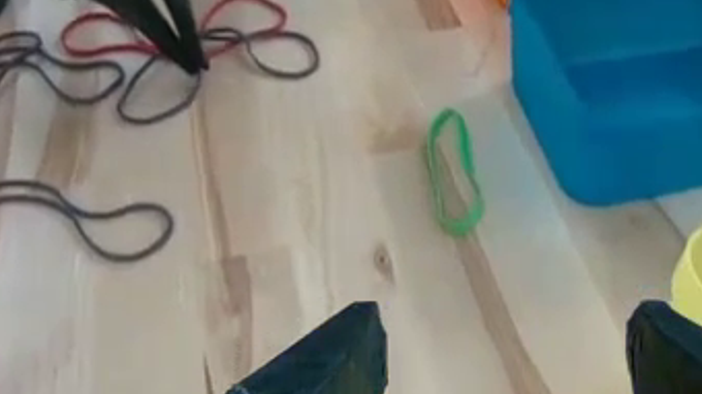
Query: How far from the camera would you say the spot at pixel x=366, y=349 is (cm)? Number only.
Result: 9.0
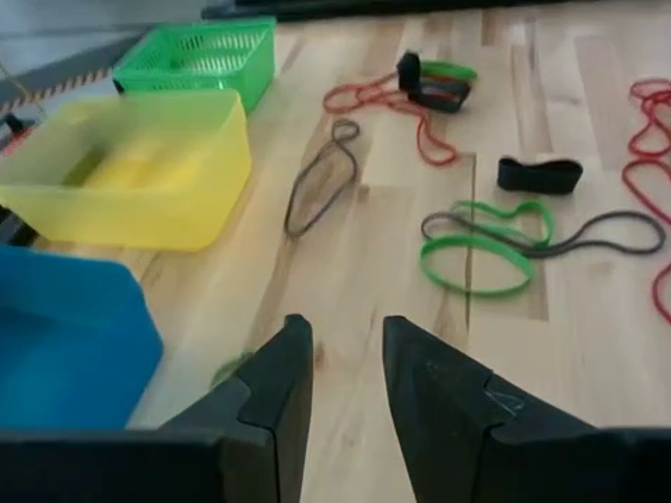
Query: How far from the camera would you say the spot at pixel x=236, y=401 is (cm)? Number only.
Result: 6.5
